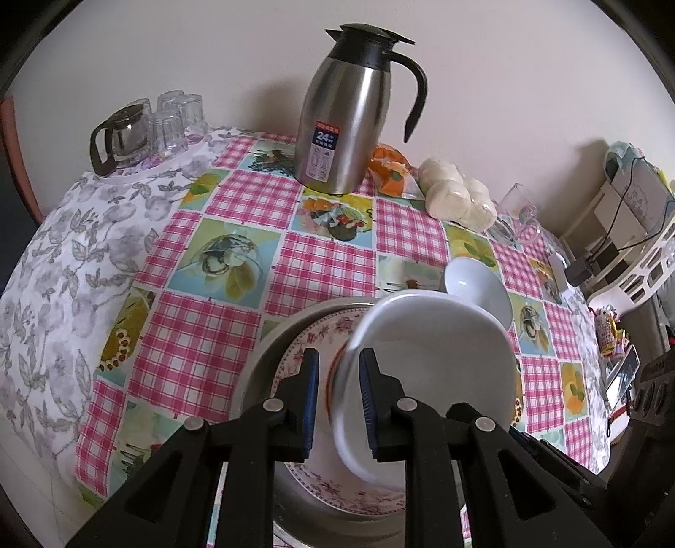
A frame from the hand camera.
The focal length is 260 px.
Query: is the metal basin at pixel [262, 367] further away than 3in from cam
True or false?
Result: true
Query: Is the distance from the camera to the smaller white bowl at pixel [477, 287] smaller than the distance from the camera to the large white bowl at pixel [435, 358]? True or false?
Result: false
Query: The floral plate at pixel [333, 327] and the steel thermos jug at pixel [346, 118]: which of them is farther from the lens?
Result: the steel thermos jug
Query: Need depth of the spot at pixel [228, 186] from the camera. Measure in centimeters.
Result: approximately 35.5cm
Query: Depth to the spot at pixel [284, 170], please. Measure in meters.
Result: approximately 0.411m
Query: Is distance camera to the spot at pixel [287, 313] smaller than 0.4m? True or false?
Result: true
